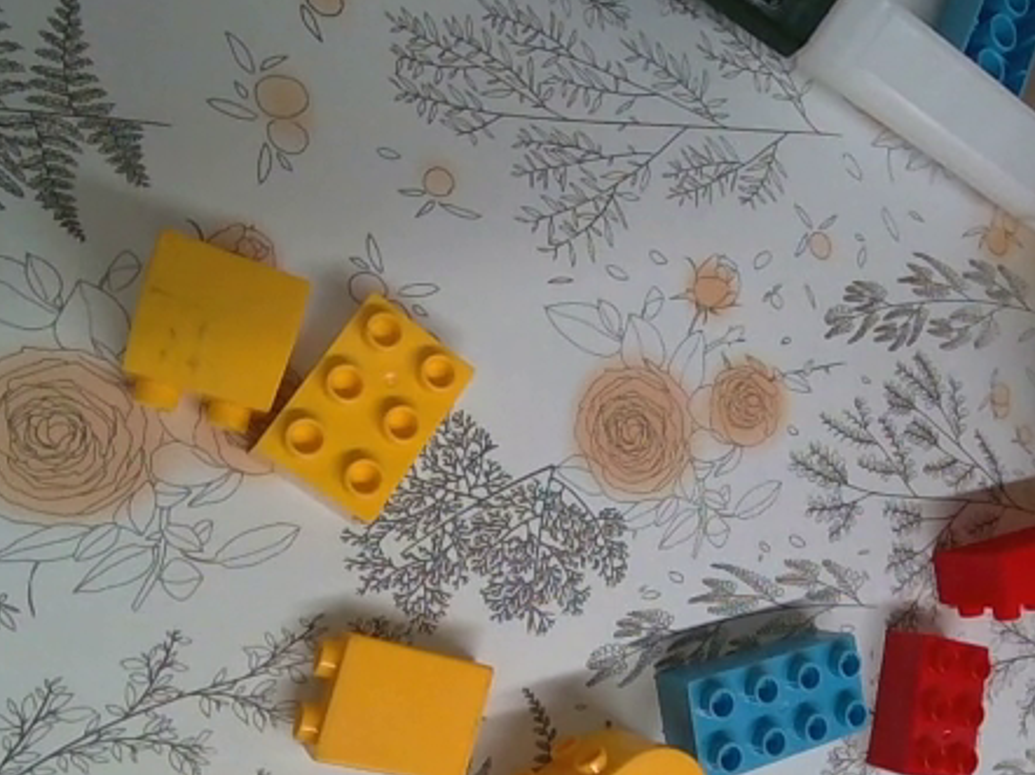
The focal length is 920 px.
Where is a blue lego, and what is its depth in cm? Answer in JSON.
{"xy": [764, 705], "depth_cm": 26.8}
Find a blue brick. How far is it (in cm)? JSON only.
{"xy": [998, 10], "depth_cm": 32.5}
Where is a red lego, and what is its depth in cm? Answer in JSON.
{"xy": [930, 696], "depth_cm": 30.4}
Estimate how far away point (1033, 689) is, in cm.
36.0
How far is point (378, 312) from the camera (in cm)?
21.8
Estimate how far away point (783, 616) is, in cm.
30.2
